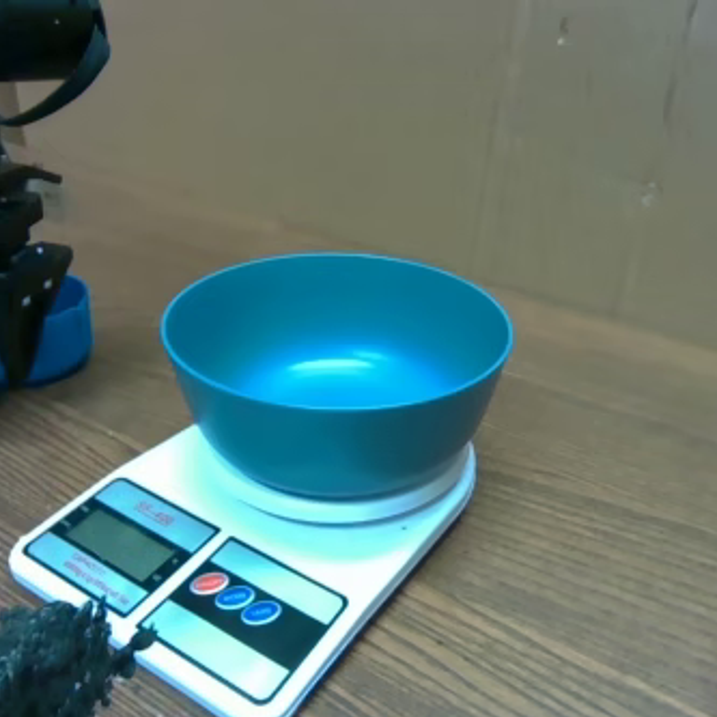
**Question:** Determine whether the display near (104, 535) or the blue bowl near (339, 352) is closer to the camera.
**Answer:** display

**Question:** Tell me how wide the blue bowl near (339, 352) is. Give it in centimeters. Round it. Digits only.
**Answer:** 14

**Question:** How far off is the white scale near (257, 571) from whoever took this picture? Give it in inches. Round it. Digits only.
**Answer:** 12

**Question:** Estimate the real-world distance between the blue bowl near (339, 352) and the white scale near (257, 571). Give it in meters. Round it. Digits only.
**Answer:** 0.15

